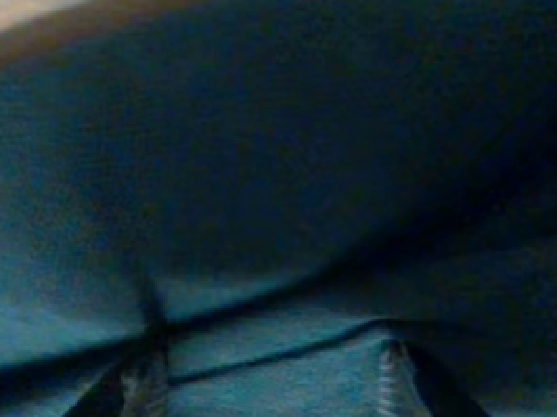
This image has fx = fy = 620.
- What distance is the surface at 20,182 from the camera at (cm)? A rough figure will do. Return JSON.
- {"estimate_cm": 11}
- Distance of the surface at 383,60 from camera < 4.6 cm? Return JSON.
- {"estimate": false}
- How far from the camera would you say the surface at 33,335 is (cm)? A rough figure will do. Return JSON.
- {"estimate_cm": 12}
